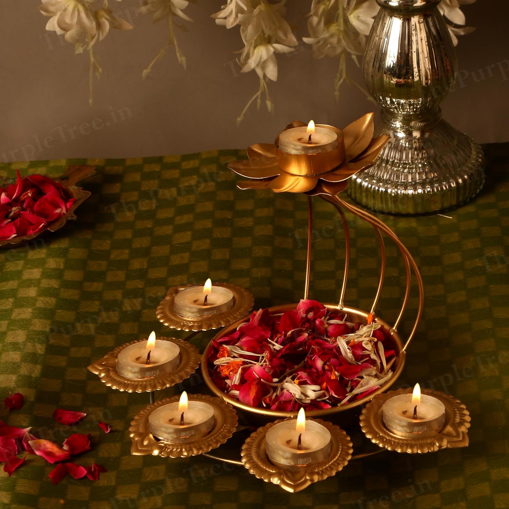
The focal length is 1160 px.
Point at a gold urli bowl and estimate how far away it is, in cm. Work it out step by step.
Position in the image: (312, 413)
Opposite edges: (207, 385), (404, 357)
Span in the image = sqrt((404 - 207)**2 + (385 - 357)**2) = 199 px
True span ~ 12.1 cm
Depth = focal length * true span / span in the image = 1160 * 12.1 / 199 = 70.5 cm
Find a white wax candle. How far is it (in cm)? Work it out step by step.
Position in the image: (172, 421)
Opposite edges: (148, 426), (213, 416)
Span in the image = sqrt((213 - 148)**2 + (426 - 416)**2) = 66 px
True span ~ 3.8 cm
Depth = focal length * true span / span in the image = 1160 * 3.8 / 66 = 66.8 cm
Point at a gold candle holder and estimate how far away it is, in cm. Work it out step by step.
Position in the image: (151, 381)
Opposite edges: (89, 370), (199, 362)
Span in the image = sqrt((199 - 89)**2 + (370 - 362)**2) = 110 px
True span ~ 6.9 cm
Depth = focal length * true span / span in the image = 1160 * 6.9 / 110 = 72.8 cm
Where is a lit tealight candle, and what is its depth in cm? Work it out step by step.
Position in the image: (298, 442)
Opposite edges: (265, 444), (330, 440)
Span in the image = sqrt((330 - 265)**2 + (444 - 440)**2) = 65 px
True span ~ 3.7 cm
Depth = focal length * true span / span in the image = 1160 * 3.7 / 65 = 66.0 cm
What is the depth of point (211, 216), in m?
0.96
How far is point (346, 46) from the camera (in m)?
0.89
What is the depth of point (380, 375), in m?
0.72
